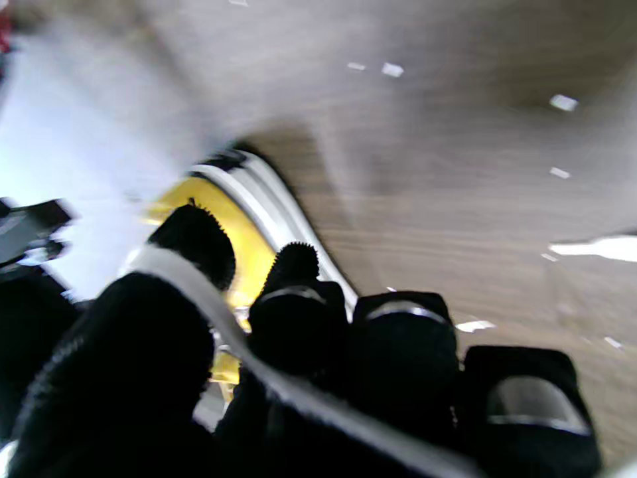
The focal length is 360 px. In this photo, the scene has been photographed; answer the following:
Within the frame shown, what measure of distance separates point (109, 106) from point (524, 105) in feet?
1.002

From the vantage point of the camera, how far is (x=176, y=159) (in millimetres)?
307

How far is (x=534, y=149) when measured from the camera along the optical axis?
14.6 cm

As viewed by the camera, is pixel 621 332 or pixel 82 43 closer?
pixel 621 332

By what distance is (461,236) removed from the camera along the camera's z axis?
0.193 metres

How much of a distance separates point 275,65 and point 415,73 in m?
0.075

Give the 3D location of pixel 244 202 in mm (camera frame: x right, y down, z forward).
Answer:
(-44, -21, 224)

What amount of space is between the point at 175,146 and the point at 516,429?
29.6cm

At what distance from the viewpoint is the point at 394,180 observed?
19.6 centimetres

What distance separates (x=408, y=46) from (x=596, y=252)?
12.2cm

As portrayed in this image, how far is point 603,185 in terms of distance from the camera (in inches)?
5.48

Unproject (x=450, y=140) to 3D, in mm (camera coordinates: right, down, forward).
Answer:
(60, -45, 165)

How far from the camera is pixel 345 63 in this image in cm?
16.9

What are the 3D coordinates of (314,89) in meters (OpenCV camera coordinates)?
(-0.002, -0.075, 0.188)

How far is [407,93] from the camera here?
16.2 centimetres

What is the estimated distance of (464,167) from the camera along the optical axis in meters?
0.168

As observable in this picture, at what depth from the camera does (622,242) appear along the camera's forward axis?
0.148 m

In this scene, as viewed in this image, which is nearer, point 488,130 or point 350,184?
point 488,130

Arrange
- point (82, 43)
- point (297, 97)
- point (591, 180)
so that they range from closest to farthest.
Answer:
1. point (591, 180)
2. point (297, 97)
3. point (82, 43)

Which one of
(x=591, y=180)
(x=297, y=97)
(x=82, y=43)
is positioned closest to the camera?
(x=591, y=180)

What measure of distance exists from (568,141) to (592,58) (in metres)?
0.030

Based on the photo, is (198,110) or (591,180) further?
(198,110)

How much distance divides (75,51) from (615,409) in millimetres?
439
